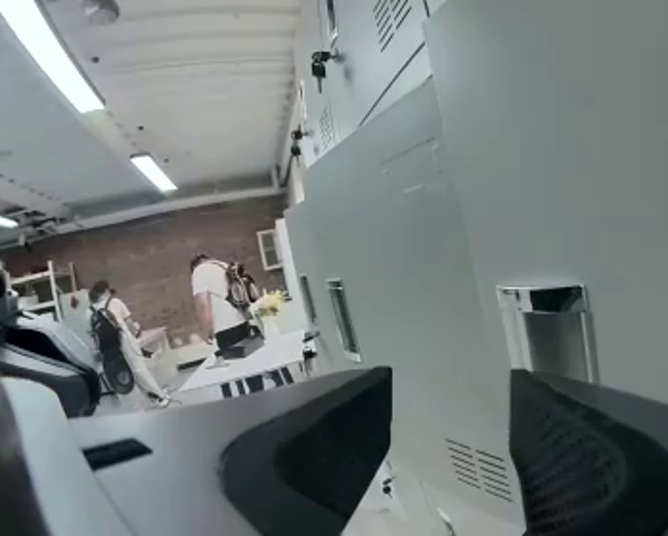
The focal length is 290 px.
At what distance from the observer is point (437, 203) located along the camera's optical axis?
196 mm

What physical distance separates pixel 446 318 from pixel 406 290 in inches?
1.91

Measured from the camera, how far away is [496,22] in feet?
0.303

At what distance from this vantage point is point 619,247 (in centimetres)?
7.1

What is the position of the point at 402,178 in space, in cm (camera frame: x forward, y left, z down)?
(22.4, -5.3, -7.2)

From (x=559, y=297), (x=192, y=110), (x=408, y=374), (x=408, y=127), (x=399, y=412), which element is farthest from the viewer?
(x=192, y=110)

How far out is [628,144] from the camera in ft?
0.191

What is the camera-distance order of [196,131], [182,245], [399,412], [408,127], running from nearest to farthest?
[408,127] < [399,412] < [196,131] < [182,245]

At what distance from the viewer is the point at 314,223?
39.4cm

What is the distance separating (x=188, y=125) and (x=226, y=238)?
2174mm

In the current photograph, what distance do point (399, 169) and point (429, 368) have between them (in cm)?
17.9

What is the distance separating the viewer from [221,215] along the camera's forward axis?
501.1 cm

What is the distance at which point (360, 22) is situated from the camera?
0.917 feet

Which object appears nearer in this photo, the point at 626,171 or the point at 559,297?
the point at 626,171

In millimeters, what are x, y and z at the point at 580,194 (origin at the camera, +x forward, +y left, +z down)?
(81, -93, -28)

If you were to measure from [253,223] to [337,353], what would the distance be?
4.828 metres

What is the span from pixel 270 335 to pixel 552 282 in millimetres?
2010

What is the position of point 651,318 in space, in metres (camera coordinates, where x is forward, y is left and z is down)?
(0.063, -0.110, 0.024)

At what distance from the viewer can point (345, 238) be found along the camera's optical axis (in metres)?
0.329

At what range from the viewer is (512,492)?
19.7 centimetres

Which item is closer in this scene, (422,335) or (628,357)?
(628,357)
